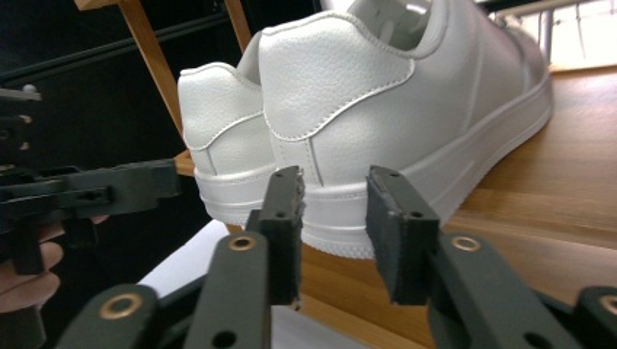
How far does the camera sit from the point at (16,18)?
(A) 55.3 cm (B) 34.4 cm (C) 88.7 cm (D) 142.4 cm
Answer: C
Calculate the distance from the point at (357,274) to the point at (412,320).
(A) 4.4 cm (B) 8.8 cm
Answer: B
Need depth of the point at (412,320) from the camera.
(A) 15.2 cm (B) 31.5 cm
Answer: B
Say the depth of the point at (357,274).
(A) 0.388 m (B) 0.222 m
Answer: A
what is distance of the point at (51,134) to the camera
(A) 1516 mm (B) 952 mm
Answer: B
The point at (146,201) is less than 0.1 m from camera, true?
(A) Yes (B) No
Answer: B
